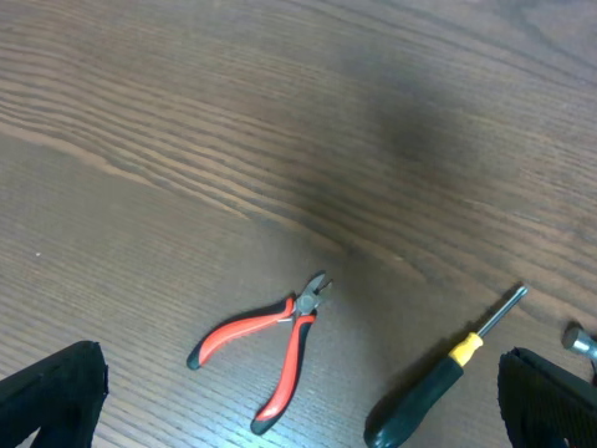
The range from the camera to pixel [151, 56] is 34.7 cm.
The straight-line distance between pixel [282, 340] and pixel [350, 153] is 14.9 cm.
The camera sees pixel [236, 235] at a depth of 30.1 cm.
Pixel [282, 340] appears at a camera distance of 27.9 cm.
